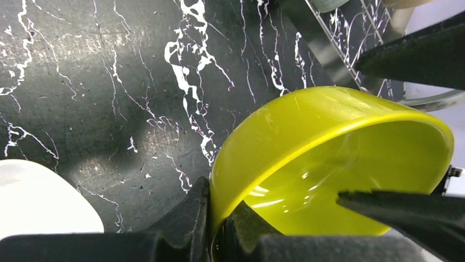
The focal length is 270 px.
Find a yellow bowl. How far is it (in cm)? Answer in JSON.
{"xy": [366, 134], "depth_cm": 14.1}
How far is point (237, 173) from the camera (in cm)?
9.5
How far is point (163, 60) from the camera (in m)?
0.260
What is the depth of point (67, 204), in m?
0.187
